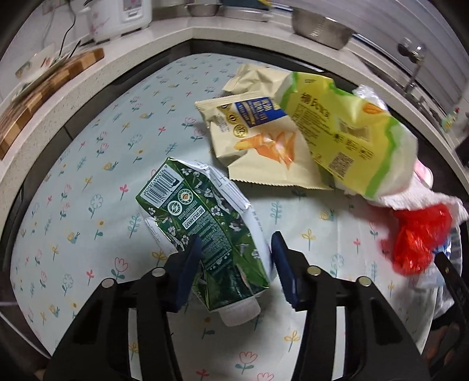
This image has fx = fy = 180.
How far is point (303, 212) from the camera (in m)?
0.171
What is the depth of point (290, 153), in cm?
17.9
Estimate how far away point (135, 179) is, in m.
0.173
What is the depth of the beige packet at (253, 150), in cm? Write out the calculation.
Physical span ≈ 8.3 cm
Edge pixels: (225, 165), (297, 127)
Span in pixels = √((297 - 225)² + (165 - 127)²) = 81 px
Depth = focal length × physical span / span in pixels = 180 × 8.3 / 81 = 18.4 cm
